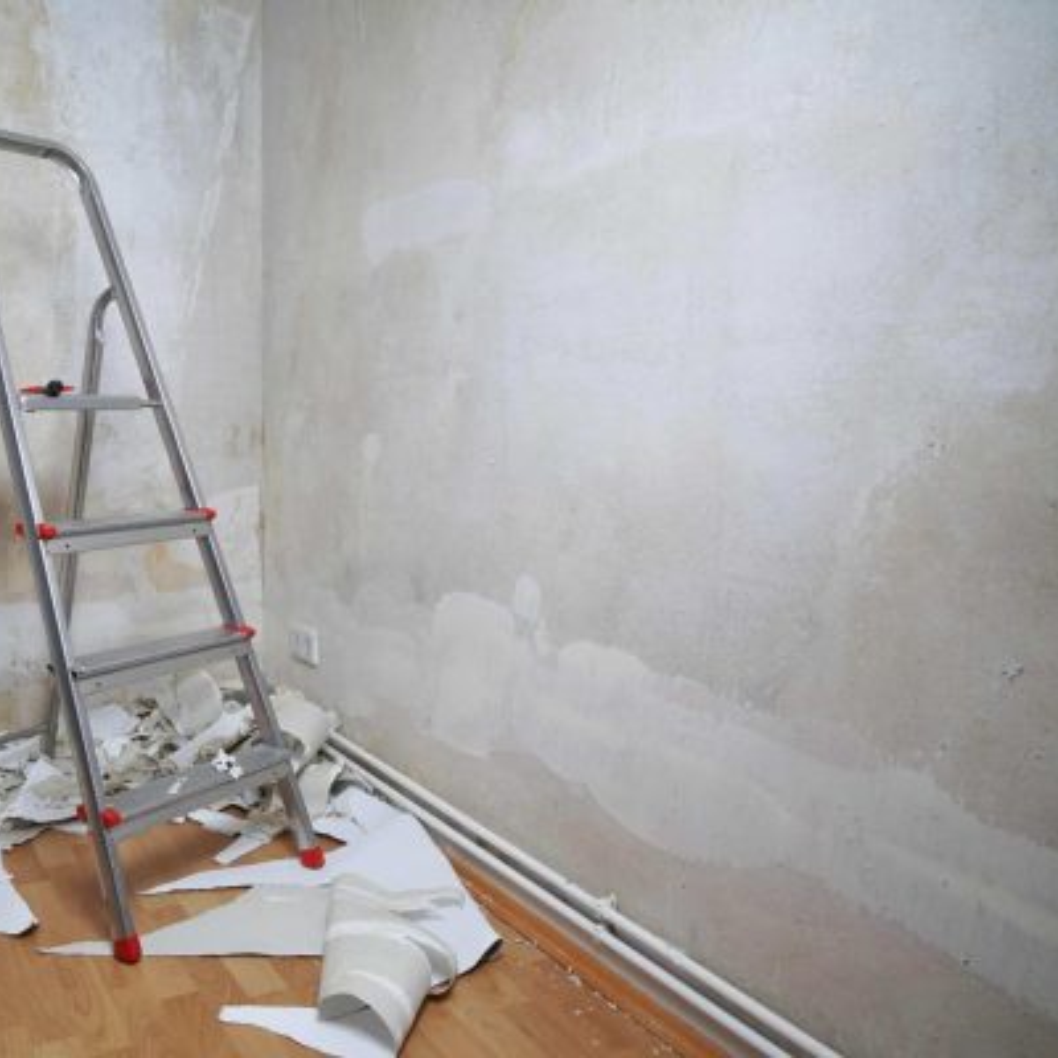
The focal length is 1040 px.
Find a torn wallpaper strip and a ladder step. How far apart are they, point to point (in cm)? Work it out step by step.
Torn wallpaper strip: pixel (379, 866), depth ≈ 190.1 cm
Ladder step: pixel (51, 403), depth ≈ 178.3 cm
Difference in the image plane ≈ 100.3 cm
Depth difference = 190.1 − 178.3 = 11.8 cm
Total distance = √(difference in the image plane² + depth difference²) = √(100.3² + 11.8²) = 101.0 cm
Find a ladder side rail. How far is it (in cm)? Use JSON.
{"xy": [33, 503], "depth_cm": 173.7}
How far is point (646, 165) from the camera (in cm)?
154.8
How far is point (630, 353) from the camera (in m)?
1.59
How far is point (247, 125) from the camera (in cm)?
249.6
